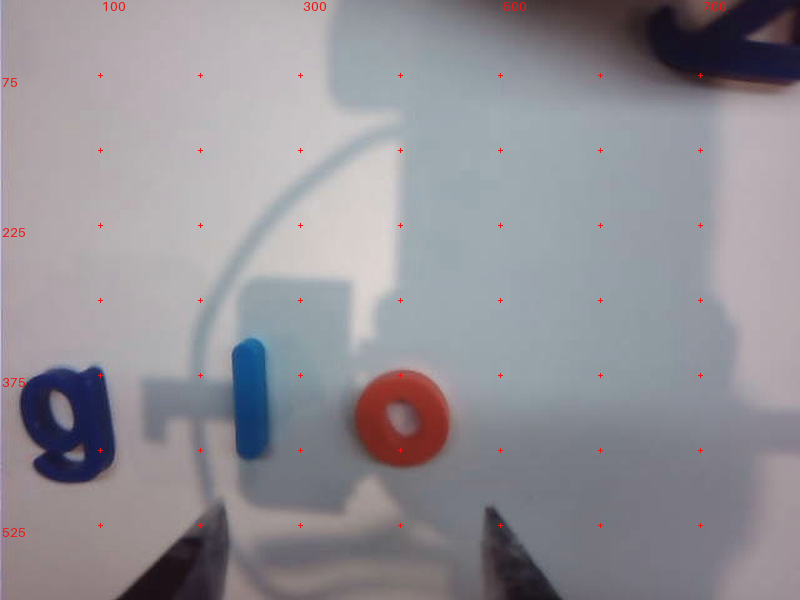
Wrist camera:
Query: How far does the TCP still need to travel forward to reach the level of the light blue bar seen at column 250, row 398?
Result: 0.053 m
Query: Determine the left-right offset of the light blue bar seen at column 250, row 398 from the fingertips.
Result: Left 0.034 m
